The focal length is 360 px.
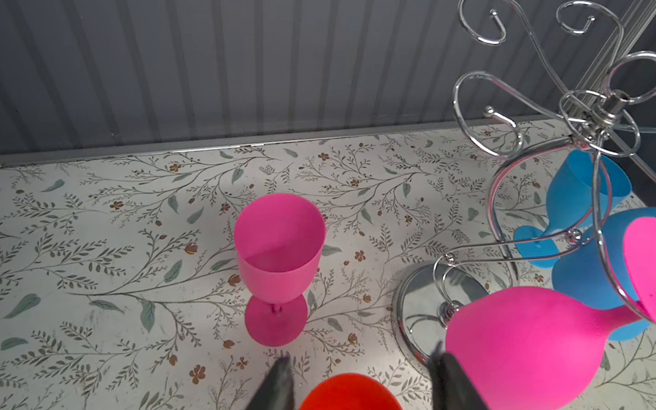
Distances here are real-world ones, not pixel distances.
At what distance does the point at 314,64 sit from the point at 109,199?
36.0 centimetres

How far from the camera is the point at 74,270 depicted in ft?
1.56

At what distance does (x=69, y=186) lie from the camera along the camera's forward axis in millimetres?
546

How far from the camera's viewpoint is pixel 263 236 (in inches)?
14.51

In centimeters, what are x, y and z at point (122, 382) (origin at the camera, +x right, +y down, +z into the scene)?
(-20.9, 16.7, 41.0)

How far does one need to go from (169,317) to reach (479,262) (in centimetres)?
42.5

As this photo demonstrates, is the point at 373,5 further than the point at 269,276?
Yes

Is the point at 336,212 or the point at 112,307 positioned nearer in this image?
the point at 112,307

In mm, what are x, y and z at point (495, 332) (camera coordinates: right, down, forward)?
(115, 80, 242)

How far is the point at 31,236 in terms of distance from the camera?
0.49 metres

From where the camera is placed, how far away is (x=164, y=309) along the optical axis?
0.46 metres

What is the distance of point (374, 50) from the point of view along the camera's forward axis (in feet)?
1.97

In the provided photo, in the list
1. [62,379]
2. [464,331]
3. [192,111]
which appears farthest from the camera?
[192,111]

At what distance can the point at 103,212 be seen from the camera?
52.6 centimetres

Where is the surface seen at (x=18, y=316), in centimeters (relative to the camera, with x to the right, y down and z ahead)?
(-33.3, 11.0, 43.9)

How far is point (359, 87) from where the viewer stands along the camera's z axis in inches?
25.83

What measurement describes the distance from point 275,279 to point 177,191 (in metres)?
0.31

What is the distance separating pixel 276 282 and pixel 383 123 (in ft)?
1.64

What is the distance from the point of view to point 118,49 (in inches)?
20.10

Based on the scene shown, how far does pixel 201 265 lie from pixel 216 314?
0.07m

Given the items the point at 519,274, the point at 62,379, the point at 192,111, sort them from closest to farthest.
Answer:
the point at 62,379 < the point at 519,274 < the point at 192,111

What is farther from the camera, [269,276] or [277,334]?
[277,334]

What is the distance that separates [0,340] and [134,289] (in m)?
0.12
